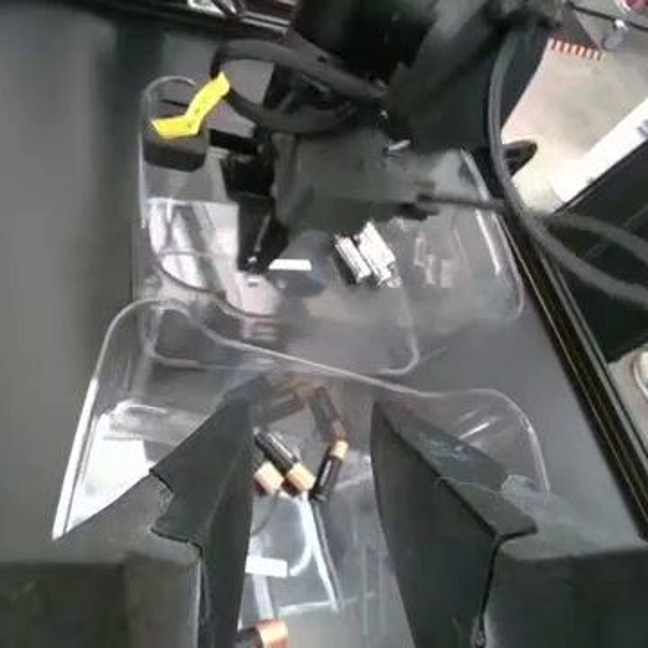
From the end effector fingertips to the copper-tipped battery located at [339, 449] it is 28.6 centimetres.
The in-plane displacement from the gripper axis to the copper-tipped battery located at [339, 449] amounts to 4.5 centimetres right and 15.5 centimetres down.
